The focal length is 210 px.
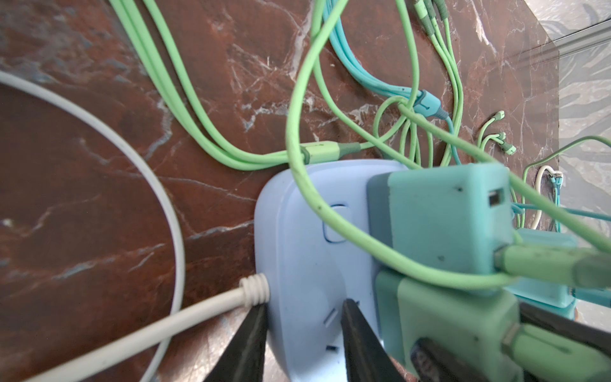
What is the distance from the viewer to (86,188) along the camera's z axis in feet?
0.245

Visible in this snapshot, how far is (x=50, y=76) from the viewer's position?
0.070 metres

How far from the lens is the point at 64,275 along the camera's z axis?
0.236 ft

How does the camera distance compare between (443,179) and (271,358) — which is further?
(271,358)

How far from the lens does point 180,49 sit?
9.0 centimetres

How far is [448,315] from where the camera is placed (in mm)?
74

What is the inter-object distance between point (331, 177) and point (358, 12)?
12.2 centimetres

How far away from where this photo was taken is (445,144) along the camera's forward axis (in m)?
0.208

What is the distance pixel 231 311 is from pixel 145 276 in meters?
0.039

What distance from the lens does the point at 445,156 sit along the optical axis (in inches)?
7.77

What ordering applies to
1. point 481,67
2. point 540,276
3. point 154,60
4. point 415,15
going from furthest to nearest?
1. point 481,67
2. point 415,15
3. point 154,60
4. point 540,276

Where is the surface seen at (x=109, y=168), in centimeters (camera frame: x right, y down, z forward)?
(-7.1, -0.7, 7.8)

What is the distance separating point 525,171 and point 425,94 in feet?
1.086

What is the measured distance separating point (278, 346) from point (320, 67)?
13.5cm

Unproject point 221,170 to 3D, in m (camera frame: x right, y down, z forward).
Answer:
(-0.038, -0.009, 0.098)

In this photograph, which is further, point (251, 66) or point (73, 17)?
point (251, 66)

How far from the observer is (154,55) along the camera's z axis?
0.268 ft

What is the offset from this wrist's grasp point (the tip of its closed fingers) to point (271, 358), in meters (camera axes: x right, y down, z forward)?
(-0.016, 0.031, 0.017)

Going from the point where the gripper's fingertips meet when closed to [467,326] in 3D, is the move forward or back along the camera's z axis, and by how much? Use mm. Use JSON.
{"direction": "back", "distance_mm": 25}

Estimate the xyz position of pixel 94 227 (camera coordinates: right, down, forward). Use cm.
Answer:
(-7.4, 1.2, 7.6)

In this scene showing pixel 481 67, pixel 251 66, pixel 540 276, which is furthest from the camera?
pixel 481 67

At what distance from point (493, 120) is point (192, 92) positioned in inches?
13.07

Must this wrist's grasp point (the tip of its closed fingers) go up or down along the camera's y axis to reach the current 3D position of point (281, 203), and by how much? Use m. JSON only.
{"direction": "up", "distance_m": 0.046}

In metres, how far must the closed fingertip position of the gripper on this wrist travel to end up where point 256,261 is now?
0.029

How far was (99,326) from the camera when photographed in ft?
0.251

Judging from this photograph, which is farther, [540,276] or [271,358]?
[271,358]

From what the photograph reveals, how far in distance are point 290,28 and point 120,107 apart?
0.089 meters
